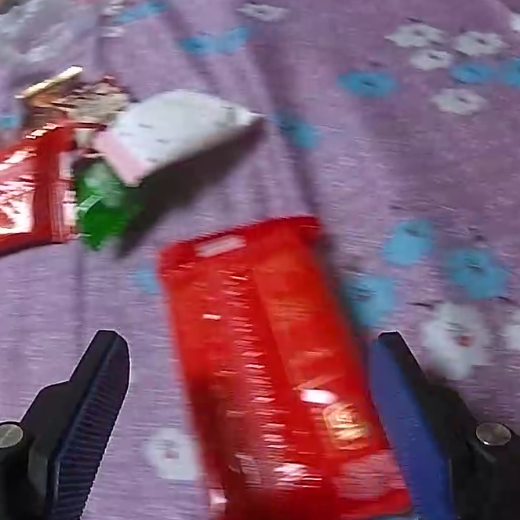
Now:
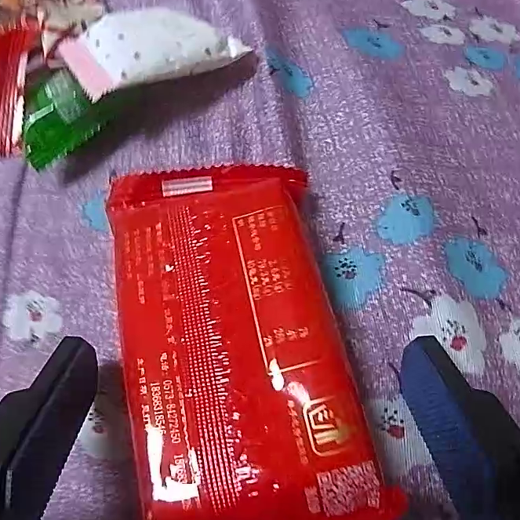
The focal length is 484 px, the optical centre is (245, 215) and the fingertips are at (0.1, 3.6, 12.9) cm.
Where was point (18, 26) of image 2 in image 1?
[55, 125]
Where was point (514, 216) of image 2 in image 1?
[510, 218]
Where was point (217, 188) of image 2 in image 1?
[244, 244]
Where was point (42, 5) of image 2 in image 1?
[71, 101]
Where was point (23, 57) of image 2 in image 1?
[64, 154]
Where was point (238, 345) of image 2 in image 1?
[271, 370]
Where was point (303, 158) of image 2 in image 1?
[316, 203]
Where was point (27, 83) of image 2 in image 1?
[72, 176]
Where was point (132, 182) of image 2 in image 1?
[175, 249]
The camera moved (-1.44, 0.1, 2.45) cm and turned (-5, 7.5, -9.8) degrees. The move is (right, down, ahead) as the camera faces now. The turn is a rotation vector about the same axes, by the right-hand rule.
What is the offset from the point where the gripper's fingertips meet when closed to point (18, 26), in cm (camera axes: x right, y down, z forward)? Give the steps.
Match in image 1: (55, 125)
Lens distortion: too large to triangulate
Depth by eye ≈ 20.5 cm
Right of the camera ≈ -11.1 cm
Down from the camera ≈ -9.3 cm
Offset = (right, down, depth) − fingertips = (-11.1, -9.3, 20.5) − (0.1, 3.6, 12.9) = (-11.2, -12.9, 7.6) cm
Would the fingertips close on that exact spot? no
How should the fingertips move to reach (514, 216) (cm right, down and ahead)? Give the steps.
Match in image 1: (510, 218)
Lens distortion: large, but it has little effect on this depth
Without the rotation = (510, 218) rotated by (5, -7.5, 9.8) degrees = (432, 214)
Shift in x = 432 − 514 = -82 px
Pixels from centre = 432 − 245 = 187 px
Depth = (focal length × move right − pixels from centre × move ahead) ÷ shift = (484 × (-1.44) − 187 × 2.45) ÷ (-82) = (-696.96 − 458.15) ÷ (-82) = -1155.11 ÷ (-82) = 14.1 cm
Right of the camera ≈ 8.8 cm
Down from the camera ≈ 0.0 cm
Offset = (right, down, depth) − fingertips = (8.8, 0.0, 14.1) − (0.1, 3.6, 12.9) = (8.7, -3.6, 1.2) cm
Would the fingertips close on that exact spot? no
